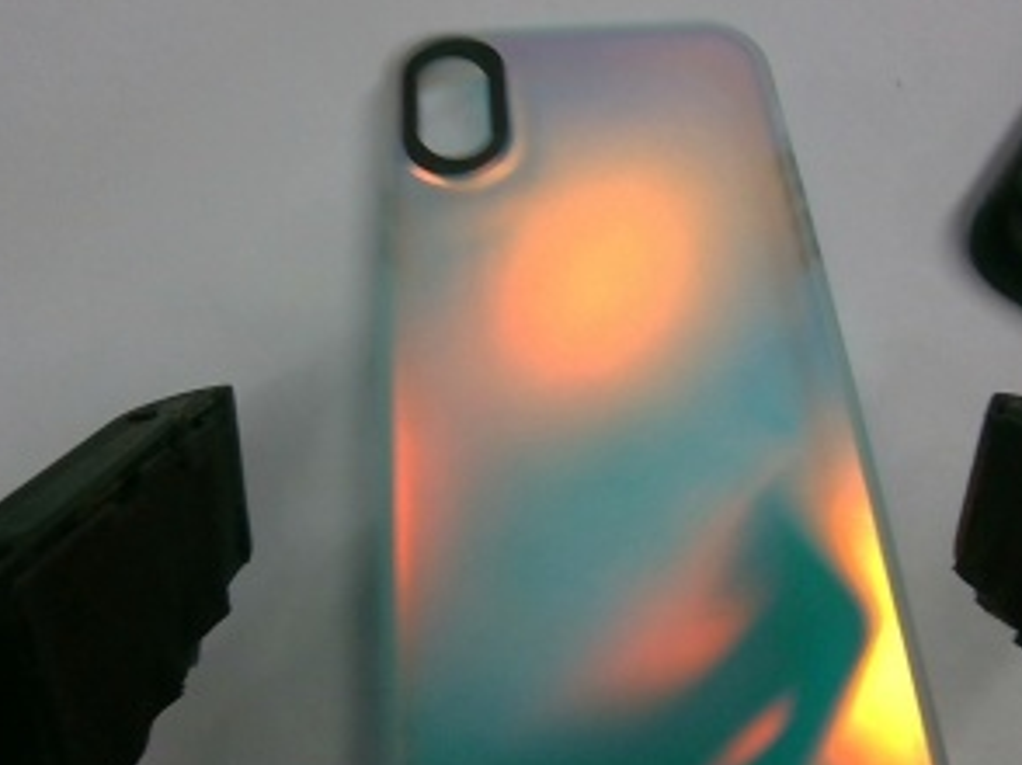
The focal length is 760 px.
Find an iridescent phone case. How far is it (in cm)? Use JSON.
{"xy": [630, 446], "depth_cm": 12.4}
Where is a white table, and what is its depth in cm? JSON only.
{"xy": [57, 186], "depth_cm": 13.9}
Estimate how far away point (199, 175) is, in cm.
14.1
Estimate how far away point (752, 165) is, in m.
0.146
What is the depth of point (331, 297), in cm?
13.2
